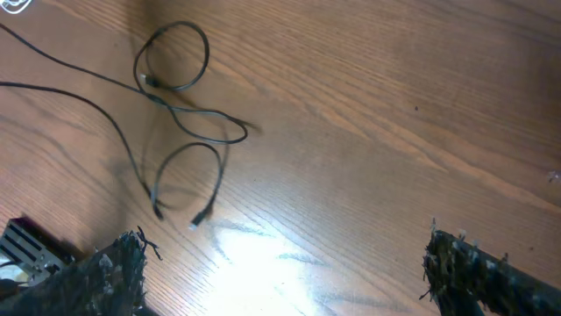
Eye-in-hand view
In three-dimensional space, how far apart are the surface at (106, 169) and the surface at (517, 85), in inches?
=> About 25 inches.
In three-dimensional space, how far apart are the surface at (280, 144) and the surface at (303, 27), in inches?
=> About 7 inches.
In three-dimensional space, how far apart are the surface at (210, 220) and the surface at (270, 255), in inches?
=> About 4 inches.
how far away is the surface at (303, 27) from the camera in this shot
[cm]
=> Roughly 43 centimeters from the viewpoint.
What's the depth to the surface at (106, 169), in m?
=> I'd estimate 0.49 meters.
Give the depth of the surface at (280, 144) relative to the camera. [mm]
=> The surface at (280, 144) sits about 421 millimeters away.
